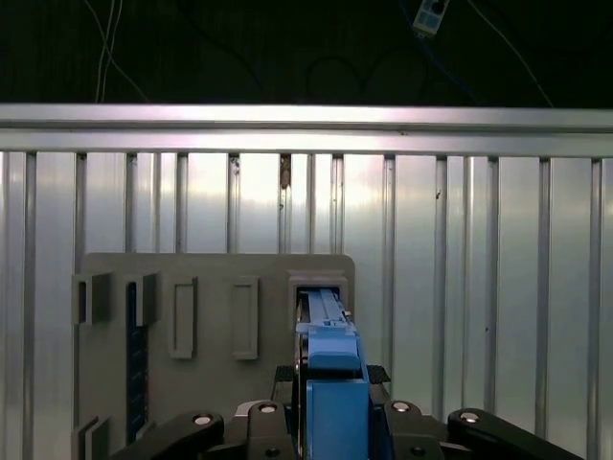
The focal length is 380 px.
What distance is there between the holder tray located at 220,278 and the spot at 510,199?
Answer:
23 cm
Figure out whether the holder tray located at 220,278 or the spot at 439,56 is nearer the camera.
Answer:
the holder tray located at 220,278
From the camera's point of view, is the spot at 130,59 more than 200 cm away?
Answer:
no
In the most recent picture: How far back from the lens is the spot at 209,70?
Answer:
111 cm
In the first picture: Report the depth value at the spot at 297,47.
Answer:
111 cm
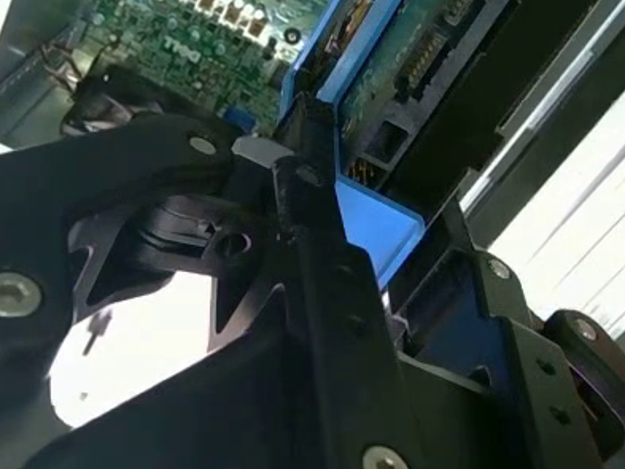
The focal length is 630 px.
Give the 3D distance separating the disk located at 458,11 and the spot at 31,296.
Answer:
9 cm
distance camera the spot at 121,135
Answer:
10 cm
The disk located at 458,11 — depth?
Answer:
12 cm
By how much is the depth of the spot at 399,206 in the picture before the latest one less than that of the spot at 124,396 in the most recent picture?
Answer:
35 cm
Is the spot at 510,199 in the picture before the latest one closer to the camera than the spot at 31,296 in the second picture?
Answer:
no
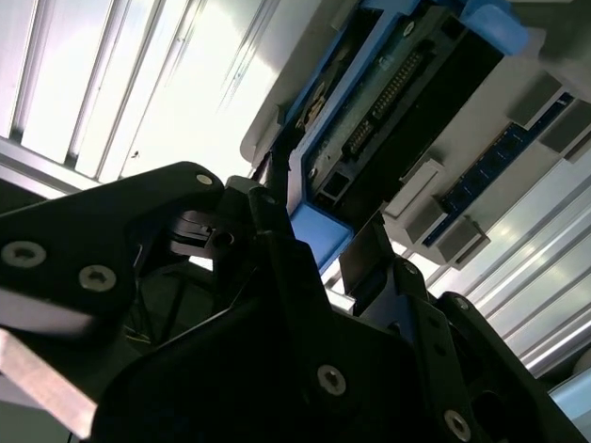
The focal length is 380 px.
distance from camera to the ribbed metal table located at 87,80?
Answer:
25 cm
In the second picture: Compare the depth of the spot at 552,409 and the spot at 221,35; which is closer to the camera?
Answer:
the spot at 552,409
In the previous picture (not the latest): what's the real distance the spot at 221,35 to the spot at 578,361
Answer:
37 cm
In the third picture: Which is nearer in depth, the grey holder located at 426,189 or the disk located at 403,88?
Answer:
the disk
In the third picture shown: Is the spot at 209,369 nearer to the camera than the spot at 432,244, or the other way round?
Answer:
the spot at 209,369
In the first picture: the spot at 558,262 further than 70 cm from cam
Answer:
no
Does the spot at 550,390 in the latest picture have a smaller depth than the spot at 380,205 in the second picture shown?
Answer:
no
